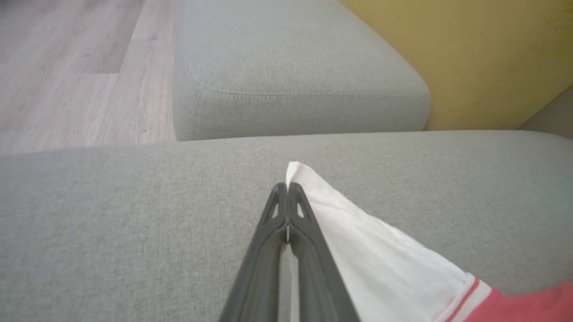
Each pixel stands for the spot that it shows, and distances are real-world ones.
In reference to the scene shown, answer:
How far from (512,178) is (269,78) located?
1.247ft

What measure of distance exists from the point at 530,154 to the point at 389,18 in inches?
20.82

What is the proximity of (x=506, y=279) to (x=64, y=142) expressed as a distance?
961 millimetres

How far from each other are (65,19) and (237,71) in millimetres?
1402

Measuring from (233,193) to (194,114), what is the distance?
228mm

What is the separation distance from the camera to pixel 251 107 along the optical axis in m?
0.364

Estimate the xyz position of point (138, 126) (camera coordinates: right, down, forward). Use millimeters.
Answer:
(-488, -146, 709)

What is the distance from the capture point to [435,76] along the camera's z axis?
0.528m

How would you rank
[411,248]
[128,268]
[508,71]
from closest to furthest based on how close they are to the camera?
[128,268]
[411,248]
[508,71]

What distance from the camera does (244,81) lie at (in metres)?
0.362

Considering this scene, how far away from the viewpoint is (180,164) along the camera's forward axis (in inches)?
8.06

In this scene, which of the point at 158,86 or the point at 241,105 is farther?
the point at 158,86

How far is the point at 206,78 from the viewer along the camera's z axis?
356mm

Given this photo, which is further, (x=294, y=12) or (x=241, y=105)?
(x=294, y=12)

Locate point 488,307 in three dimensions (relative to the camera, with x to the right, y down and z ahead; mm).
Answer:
(140, 95, 143)

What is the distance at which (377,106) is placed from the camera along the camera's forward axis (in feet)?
1.476

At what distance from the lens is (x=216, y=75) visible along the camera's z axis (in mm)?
359

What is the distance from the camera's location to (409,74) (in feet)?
1.716

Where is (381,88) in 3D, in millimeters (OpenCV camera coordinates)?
(197, -169, 449)

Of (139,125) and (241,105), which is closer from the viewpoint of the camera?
(241,105)

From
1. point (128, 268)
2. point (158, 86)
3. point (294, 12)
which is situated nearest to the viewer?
point (128, 268)

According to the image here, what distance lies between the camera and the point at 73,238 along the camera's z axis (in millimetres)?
146

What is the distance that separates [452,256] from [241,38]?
18.40 inches
